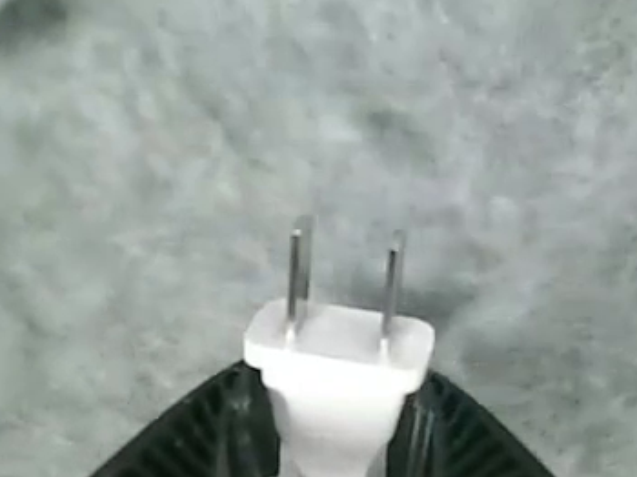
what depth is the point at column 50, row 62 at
Approximately 0.132 metres.
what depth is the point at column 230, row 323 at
Approximately 0.151 metres.
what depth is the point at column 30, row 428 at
Approximately 0.154 metres.
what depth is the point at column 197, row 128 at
Approximately 0.138 metres.
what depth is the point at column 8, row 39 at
Approximately 0.130 metres.
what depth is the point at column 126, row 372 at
Approximately 0.152 metres.
